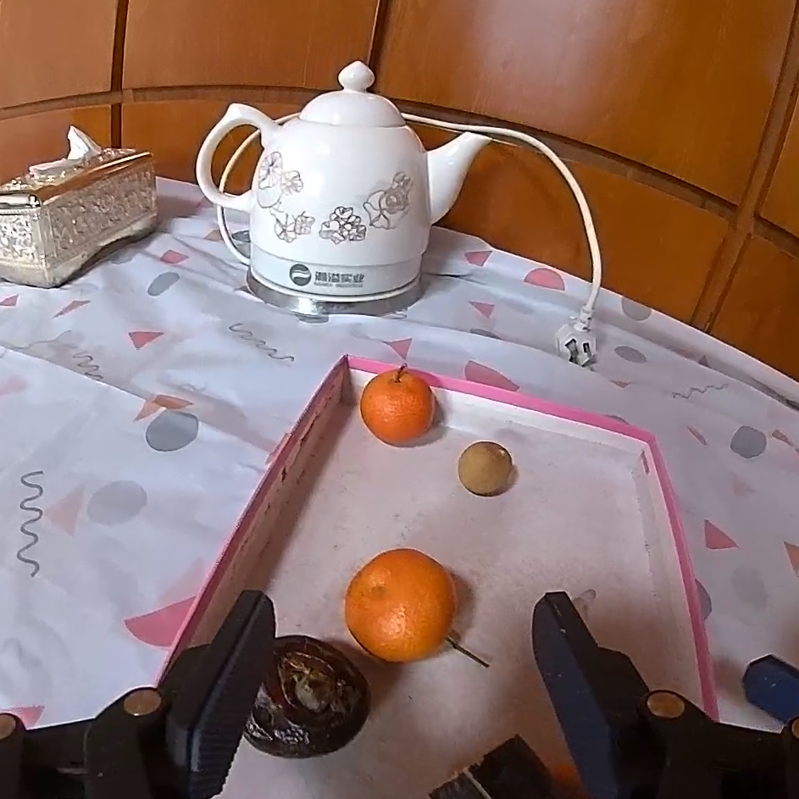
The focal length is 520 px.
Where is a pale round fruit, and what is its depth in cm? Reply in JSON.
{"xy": [483, 464], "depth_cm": 24.7}
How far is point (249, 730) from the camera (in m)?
0.140
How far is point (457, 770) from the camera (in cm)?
15.5
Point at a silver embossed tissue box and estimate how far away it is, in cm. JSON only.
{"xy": [55, 216], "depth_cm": 35.1}
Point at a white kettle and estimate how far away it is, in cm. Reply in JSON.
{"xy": [346, 193], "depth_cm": 32.8}
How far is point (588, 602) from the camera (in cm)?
21.7
